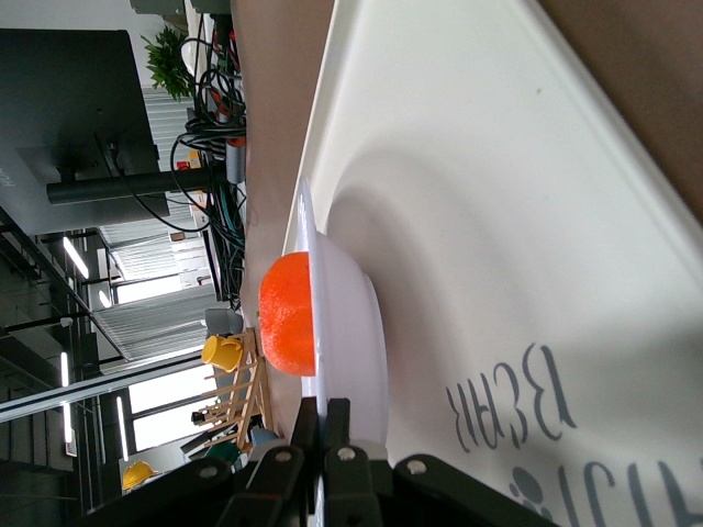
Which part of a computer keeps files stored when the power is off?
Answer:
The hard drive or SSD
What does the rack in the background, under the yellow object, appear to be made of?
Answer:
Wood
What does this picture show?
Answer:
A sideways view from a gripper shows an orange fruit in a white bowl next to a white tray with lettering, with a monitor, cables and a workshop-like room behind.
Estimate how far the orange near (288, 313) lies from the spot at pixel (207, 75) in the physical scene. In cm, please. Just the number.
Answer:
60.3
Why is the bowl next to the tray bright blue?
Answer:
It isn't blue; it's white.
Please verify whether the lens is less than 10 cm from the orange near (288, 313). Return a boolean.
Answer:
False
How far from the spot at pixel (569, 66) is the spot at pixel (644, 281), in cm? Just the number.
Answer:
5.6
